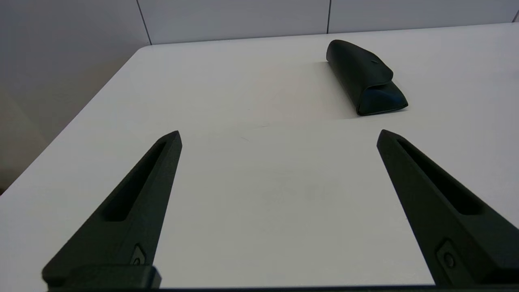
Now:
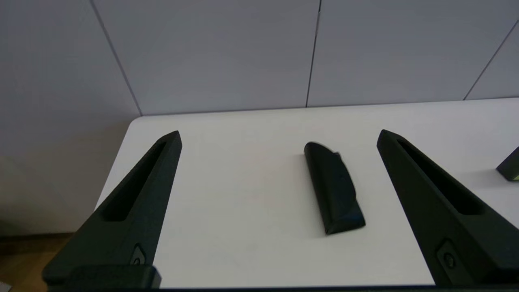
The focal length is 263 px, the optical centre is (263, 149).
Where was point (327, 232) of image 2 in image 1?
[358, 113]
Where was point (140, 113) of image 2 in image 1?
[150, 42]
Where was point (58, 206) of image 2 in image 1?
hidden
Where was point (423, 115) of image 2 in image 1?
[463, 35]
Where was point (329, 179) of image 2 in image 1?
[358, 60]
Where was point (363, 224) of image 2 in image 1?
[405, 105]
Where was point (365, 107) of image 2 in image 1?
[393, 33]
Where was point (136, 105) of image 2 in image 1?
[145, 32]
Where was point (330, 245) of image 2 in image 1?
[363, 125]
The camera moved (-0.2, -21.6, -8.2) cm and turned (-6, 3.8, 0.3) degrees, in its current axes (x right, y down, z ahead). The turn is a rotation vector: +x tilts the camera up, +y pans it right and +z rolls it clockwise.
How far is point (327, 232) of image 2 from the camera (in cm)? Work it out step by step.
In image 1: (358, 113)
Lens distortion: small
With the camera's turn undone = (358, 113) rotated by (6, -3.8, -0.3) degrees = (340, 85)
Disparity in y = 85 − 232 = -147 px
Pixels from centre = 85 − 149 = -64 px
Depth = (focal length × move down − pixels from centre × move ahead) ÷ disparity = (263 × (-21.6) − (-64) × (-8.2)) ÷ (-147) = (-5680.8 − 524.8) ÷ (-147) = -6205.6 ÷ (-147) = 42.2 cm
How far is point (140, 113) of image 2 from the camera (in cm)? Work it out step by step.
In image 1: (150, 42)
Lens distortion: small
With the camera's turn undone = (150, 42) rotated by (6, -3.8, -0.3) degrees = (121, 5)
Disparity in y = 5 − 113 = -108 px
Pixels from centre = 5 − 149 = -144 px
Depth = (focal length × move down − pixels from centre × move ahead) ÷ disparity = (263 × (-21.6) − (-144) × (-8.2)) ÷ (-108) = (-5680.8 − 1180.8) ÷ (-108) = -6861.6 ÷ (-108) = 63.5 cm
